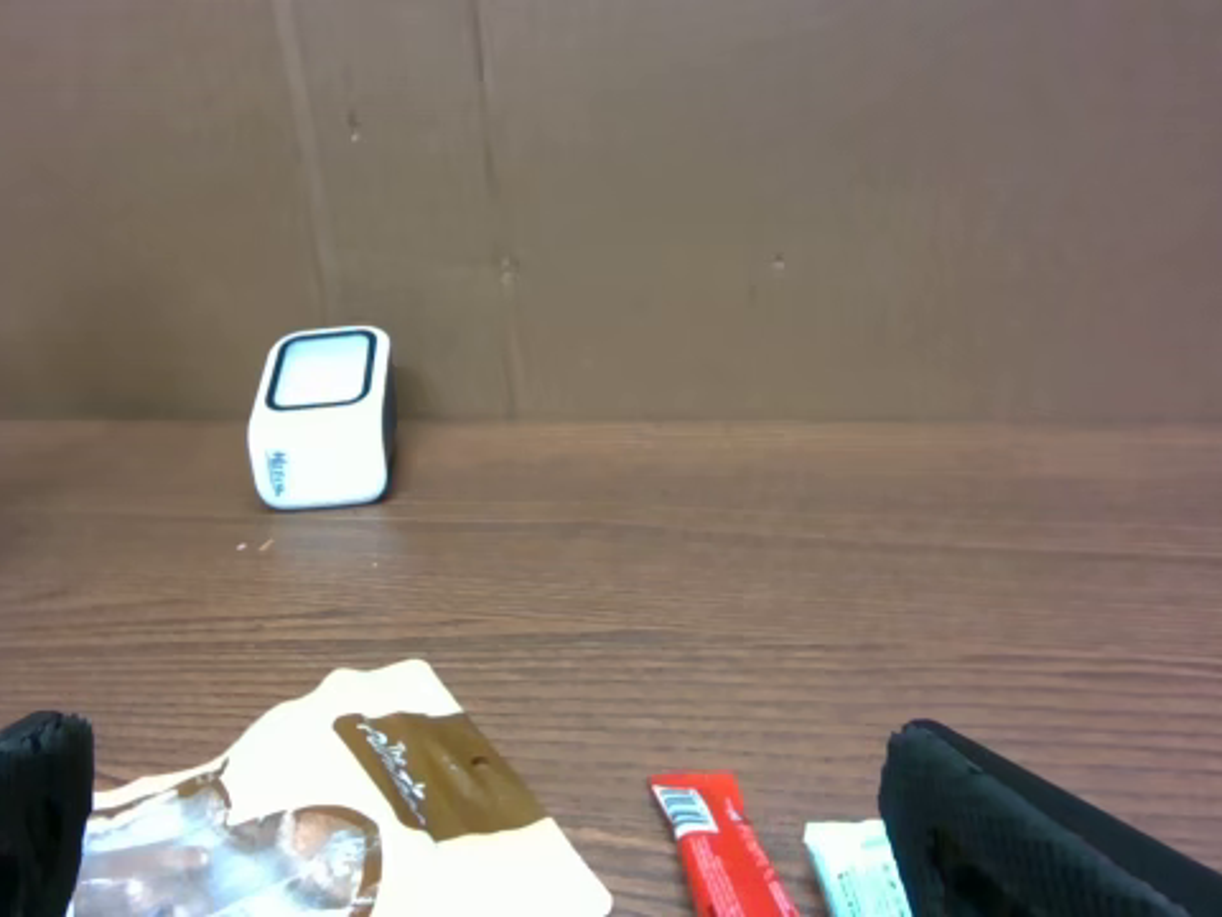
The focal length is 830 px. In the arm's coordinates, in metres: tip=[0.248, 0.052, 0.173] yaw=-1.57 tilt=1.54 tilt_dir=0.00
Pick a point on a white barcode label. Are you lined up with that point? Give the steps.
White barcode label: pixel (683, 803)
Going straight down, the gripper lands: below the image
Error right in the image ≈ 0.052 m
Error up in the image ≈ 0.145 m
Image right, in the arm's axes = (cos(yaw), sin(yaw)) = (cos(-1.57), sin(-1.57)) = (0.001, -1.000)
Image up, in the arm's axes = (-sin(yaw), cos(yaw)) = (1.000, 0.001)
Move = error right × image right + error up × image up = 0.052 × (0.001, -1.000) + 0.145 × (1.000, 0.001) = (0.145, -0.052) m
Goal = tip + move = (0.248, 0.052) + (0.145, -0.052) = (0.393, 0.000) m
Distance to move = √(0.145² + (-0.052)²) = 0.154 m
Lined up (within 0.02 m)? 0.154 ≥ 0.02, so no
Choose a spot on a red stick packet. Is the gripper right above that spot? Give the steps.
Red stick packet: pixel (734, 880)
Going straight down, the gripper lands: below the image
Error right in the image ≈ 0.061 m
Error up in the image ≈ 0.107 m
Image right, in the arm's axes = (cos(yaw), sin(yaw)) = (cos(-1.57), sin(-1.57)) = (0.001, -1.000)
Image up, in the arm's axes = (-sin(yaw), cos(yaw)) = (1.000, 0.001)
Move = error right × image right + error up × image up = 0.061 × (0.001, -1.000) + 0.107 × (1.000, 0.001) = (0.107, -0.061) m
Goal = tip + move = (0.248, 0.052) + (0.107, -0.061) = (0.355, -0.009) m
Distance to move = √(0.107² + (-0.061)²) = 0.123 m
Lined up (within 0.02 m)? 0.123 ≥ 0.02, so no
